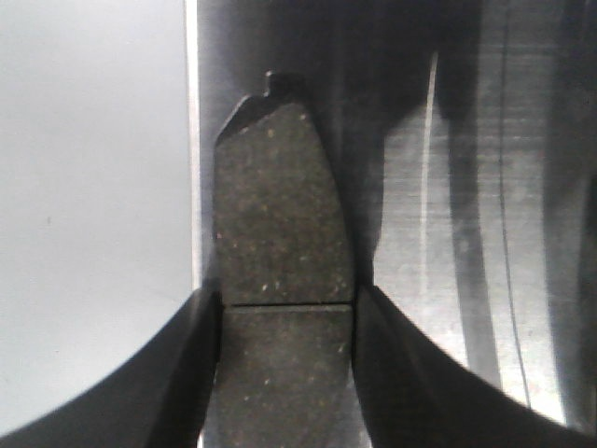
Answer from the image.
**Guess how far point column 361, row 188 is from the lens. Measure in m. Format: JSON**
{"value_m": 0.121}

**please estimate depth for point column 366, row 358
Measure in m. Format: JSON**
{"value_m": 0.106}

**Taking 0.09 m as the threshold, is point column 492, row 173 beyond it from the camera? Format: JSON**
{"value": true}

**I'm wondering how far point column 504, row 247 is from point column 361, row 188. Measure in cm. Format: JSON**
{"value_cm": 4.2}

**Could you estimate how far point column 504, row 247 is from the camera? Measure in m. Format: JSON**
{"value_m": 0.125}

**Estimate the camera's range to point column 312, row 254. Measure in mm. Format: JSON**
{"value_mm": 117}

